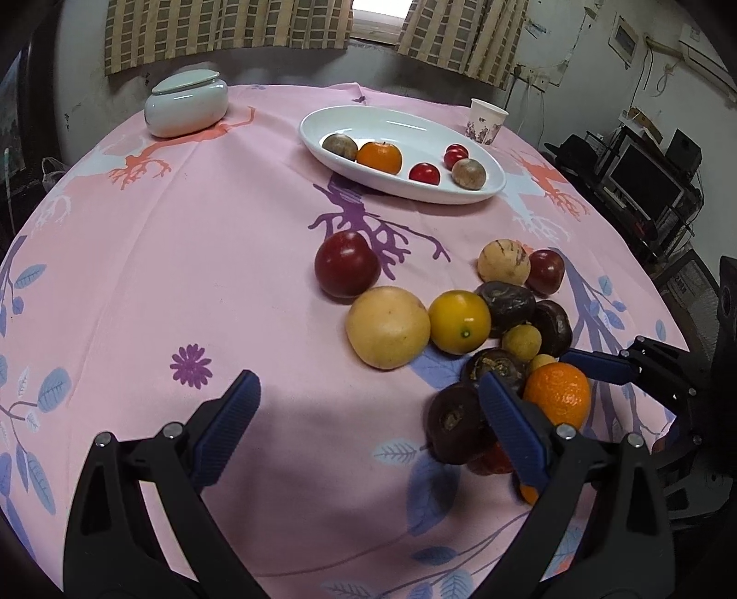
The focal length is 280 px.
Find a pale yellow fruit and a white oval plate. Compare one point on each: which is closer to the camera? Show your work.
Pale yellow fruit: at (387, 323), depth: about 14.1 cm
White oval plate: at (423, 140), depth: about 37.1 cm
Comparison: 14.1 < 37.1
Closer to the camera: pale yellow fruit
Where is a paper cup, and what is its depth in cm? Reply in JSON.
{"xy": [487, 117], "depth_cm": 38.8}
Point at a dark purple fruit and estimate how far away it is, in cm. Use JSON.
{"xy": [459, 433], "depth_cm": 11.4}
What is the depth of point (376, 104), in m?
0.446
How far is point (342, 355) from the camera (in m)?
0.155
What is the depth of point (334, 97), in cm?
45.3
